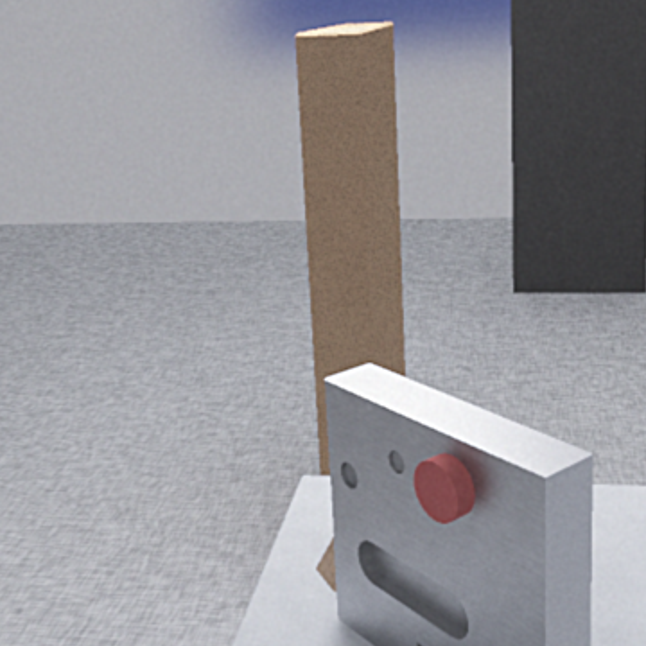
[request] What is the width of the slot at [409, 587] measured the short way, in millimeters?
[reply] 35
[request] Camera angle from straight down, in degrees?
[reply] 72
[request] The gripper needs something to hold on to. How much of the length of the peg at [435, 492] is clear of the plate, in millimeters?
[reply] 15
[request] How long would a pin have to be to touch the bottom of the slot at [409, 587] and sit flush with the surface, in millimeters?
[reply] 12
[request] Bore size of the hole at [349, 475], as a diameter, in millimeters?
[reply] 21
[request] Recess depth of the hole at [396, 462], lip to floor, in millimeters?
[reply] 4
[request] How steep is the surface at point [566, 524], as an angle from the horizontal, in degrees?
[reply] 90
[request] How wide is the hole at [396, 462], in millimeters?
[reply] 17
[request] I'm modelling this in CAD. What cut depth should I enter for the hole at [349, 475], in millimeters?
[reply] 5
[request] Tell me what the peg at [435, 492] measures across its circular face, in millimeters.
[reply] 42
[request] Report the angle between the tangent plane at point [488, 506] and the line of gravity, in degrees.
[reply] 0
